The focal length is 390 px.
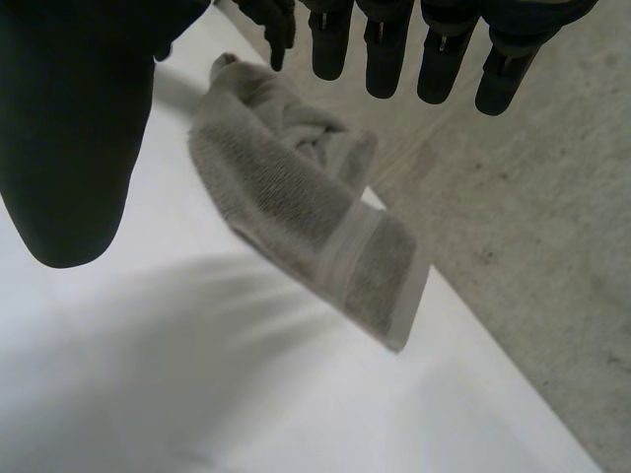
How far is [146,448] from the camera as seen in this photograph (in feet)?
0.545

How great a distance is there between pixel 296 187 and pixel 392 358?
0.577 feet

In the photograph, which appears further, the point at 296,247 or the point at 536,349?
the point at 536,349

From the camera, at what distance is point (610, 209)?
1.648 ft

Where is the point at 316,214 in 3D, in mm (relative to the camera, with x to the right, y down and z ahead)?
(4, -17, 357)

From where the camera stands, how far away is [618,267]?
1.641ft

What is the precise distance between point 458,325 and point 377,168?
0.973 feet

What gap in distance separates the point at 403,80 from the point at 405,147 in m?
0.111

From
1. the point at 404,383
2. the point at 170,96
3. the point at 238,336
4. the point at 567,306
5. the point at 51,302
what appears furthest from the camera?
the point at 567,306

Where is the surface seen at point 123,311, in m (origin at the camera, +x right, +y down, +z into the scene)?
(-0.099, 0.041, 0.203)

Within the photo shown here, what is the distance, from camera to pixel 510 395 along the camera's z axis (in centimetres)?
47.5

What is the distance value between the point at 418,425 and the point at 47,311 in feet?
0.878

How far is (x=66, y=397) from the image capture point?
0.524ft

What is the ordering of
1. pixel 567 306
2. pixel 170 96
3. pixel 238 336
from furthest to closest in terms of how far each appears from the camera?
pixel 567 306 → pixel 170 96 → pixel 238 336

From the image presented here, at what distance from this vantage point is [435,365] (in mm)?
392

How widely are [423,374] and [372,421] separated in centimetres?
11.1

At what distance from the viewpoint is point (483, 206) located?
0.587m

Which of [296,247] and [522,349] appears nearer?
[296,247]

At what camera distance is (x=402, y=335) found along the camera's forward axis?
373 millimetres

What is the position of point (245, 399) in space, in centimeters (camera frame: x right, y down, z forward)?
(-3.7, 9.3, 21.5)

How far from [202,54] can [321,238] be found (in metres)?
0.373

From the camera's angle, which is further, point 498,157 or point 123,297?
point 498,157

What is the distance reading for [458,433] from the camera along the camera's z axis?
33.5 centimetres
